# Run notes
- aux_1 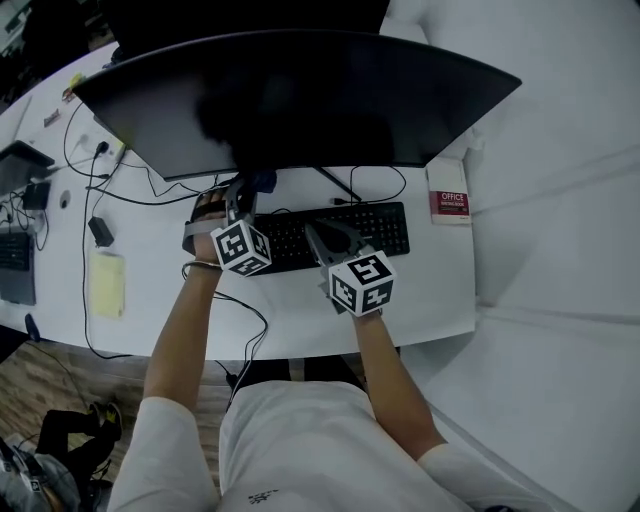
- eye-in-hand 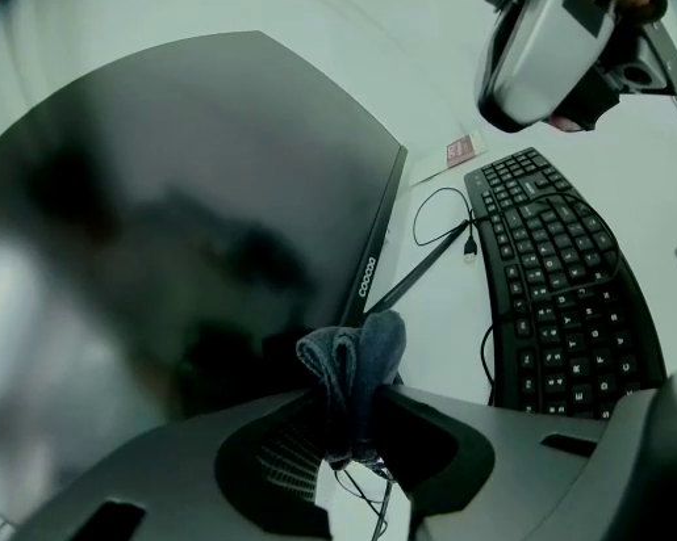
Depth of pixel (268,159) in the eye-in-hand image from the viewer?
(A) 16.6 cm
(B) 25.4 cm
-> (A) 16.6 cm
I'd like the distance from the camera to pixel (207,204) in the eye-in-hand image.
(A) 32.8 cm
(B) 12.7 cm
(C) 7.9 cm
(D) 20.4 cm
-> (B) 12.7 cm
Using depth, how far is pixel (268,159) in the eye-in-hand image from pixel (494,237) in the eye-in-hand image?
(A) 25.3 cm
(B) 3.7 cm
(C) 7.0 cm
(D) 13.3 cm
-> (A) 25.3 cm
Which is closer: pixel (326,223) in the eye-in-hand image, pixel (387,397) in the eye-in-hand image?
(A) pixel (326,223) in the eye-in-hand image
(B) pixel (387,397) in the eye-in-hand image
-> (B) pixel (387,397) in the eye-in-hand image
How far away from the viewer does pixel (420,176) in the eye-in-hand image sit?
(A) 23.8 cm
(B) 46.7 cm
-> (B) 46.7 cm
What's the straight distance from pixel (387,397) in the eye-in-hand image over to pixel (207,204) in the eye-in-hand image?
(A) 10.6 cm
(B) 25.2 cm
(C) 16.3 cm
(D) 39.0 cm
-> (C) 16.3 cm
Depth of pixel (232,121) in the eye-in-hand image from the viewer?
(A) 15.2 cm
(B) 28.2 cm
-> (A) 15.2 cm
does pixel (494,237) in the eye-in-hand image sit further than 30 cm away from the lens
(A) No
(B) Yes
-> (A) No
